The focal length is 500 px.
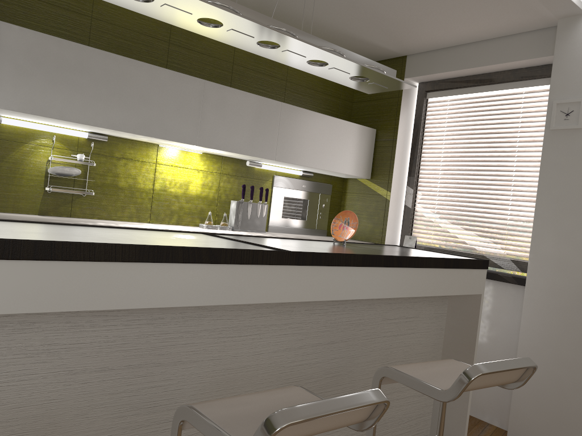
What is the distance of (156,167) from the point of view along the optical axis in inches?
136

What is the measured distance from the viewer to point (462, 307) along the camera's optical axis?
2.92 meters

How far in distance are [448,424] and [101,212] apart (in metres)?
2.49

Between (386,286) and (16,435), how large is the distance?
152 cm

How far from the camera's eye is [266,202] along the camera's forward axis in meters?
3.89

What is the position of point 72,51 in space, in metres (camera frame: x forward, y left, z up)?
(2.74, 1.19, 0.90)

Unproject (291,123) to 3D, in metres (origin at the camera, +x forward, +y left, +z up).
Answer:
(3.75, -0.01, 0.70)

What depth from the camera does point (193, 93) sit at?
3220 mm

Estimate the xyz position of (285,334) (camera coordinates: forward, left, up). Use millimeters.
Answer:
(2198, 24, -507)

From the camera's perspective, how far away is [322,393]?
93.6 inches

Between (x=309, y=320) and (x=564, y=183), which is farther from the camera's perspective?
(x=564, y=183)

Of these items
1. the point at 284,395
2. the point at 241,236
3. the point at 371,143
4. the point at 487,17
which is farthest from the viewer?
the point at 371,143

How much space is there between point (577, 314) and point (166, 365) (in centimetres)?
240

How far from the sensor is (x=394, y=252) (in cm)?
258

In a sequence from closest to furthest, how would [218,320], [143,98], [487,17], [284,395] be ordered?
[284,395]
[218,320]
[143,98]
[487,17]

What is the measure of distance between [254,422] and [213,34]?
155 centimetres

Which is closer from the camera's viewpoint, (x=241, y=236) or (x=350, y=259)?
(x=350, y=259)

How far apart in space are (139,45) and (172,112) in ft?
1.86

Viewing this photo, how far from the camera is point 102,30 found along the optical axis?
3149 millimetres

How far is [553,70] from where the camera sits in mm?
3158

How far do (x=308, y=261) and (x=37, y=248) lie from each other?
0.98m

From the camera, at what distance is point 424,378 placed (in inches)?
71.3

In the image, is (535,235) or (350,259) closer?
(350,259)
